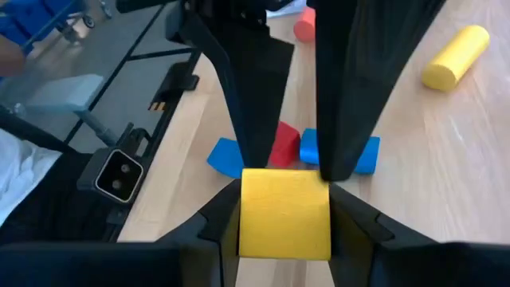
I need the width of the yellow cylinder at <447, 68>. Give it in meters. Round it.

Maybe 0.03 meters.

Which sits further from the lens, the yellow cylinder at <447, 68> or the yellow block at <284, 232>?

I think the yellow cylinder.

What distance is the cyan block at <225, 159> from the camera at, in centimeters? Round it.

It's about 24 centimeters away.

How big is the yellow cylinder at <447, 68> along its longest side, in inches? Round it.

Probably 3 inches.

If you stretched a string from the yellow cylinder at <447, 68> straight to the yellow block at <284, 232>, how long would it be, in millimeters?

It comes to 229 millimeters.

